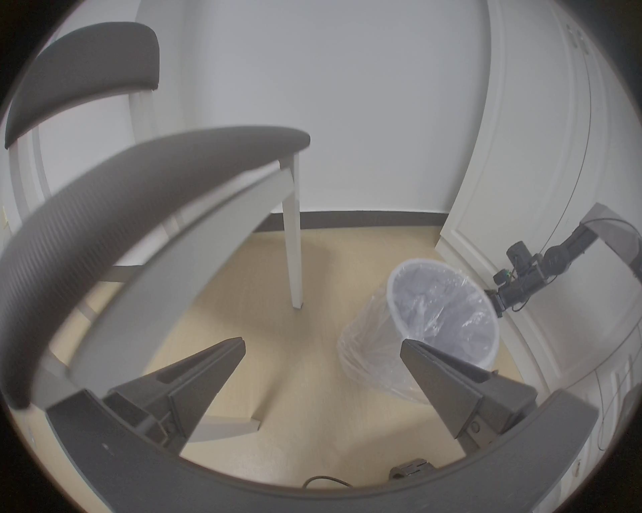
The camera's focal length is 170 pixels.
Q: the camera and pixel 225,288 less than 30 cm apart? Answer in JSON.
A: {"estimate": false}
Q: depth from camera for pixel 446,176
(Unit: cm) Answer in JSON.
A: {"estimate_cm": 74.2}
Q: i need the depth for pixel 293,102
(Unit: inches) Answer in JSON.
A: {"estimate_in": 18.4}
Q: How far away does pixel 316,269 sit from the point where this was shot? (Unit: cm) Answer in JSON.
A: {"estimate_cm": 63.3}
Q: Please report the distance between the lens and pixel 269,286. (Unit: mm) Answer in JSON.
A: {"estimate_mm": 559}
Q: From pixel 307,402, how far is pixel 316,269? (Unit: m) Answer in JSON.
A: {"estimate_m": 0.425}
